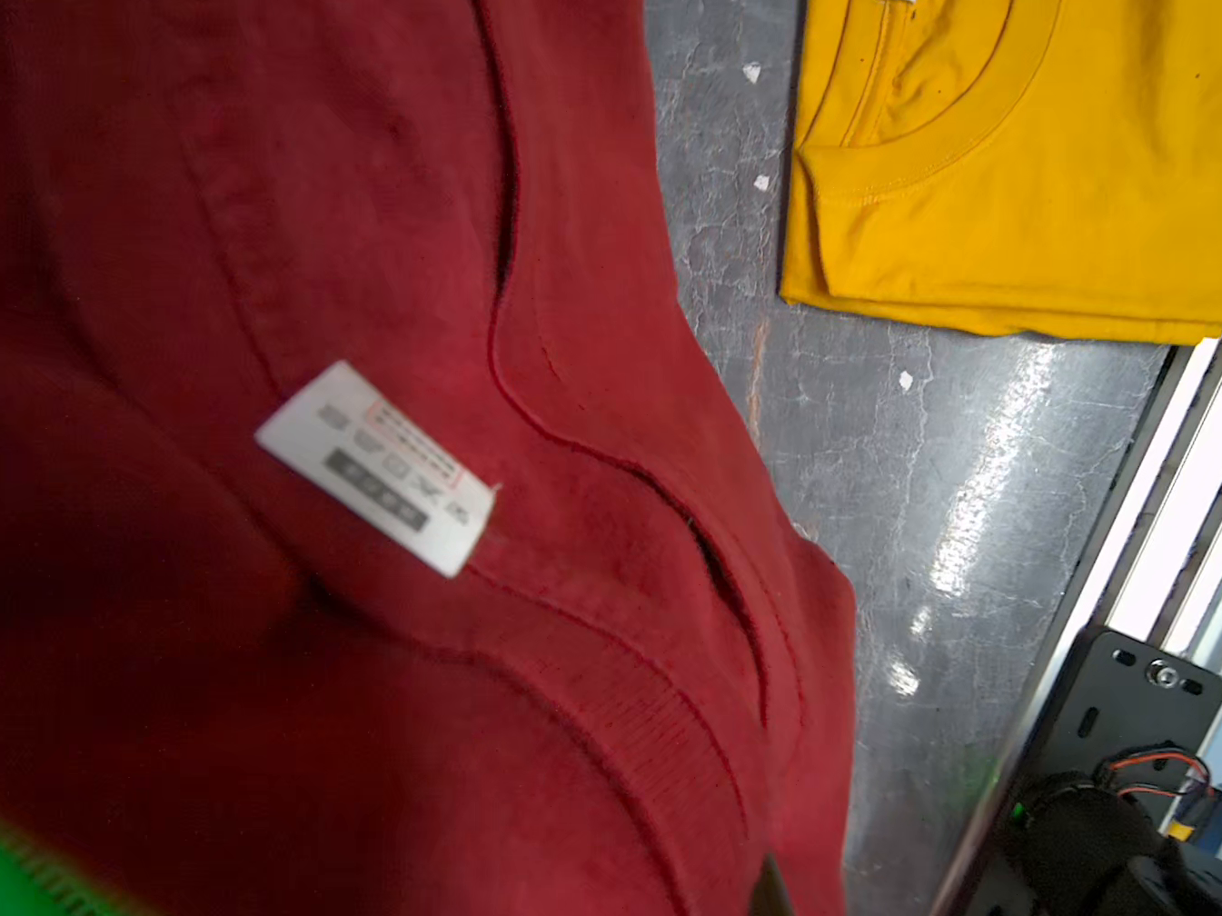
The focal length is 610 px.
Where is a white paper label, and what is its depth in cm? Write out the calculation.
Pixel: (336, 433)
Edges: (352, 510), (413, 423)
Span in the image = √((413 - 352)² + (510 - 423)²) = 106 px
Actual span ≈ 1.3 cm
Distance from the camera = focal length × actual span / span in the image = 610 × 1.3 / 106 = 7.5 cm
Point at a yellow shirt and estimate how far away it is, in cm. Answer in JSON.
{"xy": [1058, 127], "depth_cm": 27.8}
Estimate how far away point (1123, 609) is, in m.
0.294
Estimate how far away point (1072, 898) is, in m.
0.274
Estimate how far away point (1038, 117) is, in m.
0.278
